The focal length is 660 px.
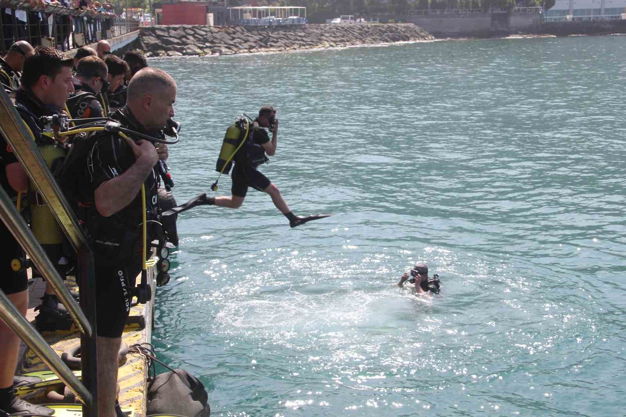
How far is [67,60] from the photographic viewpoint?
4316 millimetres

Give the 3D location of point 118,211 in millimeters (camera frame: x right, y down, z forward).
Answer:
(-1023, 13, 3463)

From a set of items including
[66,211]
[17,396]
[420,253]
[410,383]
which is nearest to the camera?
[66,211]

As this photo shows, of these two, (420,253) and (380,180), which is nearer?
(420,253)

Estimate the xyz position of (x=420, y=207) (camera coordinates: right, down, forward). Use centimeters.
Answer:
(238, -1, 1449)

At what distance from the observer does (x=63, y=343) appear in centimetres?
561

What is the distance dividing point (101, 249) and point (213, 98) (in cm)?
3095

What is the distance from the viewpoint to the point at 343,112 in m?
29.9

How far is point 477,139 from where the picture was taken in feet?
74.2

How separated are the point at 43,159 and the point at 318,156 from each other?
58.9 ft

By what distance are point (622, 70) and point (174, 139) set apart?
5162cm

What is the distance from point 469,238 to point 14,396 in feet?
31.6

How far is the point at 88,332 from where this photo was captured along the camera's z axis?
106 inches

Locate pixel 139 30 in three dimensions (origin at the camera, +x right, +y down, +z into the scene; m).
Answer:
(-17.10, -17.60, 64.94)

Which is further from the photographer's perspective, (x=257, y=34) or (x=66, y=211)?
(x=257, y=34)

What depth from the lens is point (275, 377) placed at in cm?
745

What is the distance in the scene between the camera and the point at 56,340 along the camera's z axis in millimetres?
5676

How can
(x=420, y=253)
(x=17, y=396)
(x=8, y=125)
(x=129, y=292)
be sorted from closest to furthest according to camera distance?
(x=8, y=125) → (x=129, y=292) → (x=17, y=396) → (x=420, y=253)

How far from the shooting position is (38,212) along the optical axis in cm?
423

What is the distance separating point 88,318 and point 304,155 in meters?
17.5

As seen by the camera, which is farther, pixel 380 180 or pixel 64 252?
pixel 380 180

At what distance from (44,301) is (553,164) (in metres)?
15.8

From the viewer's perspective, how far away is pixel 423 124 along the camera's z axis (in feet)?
85.6
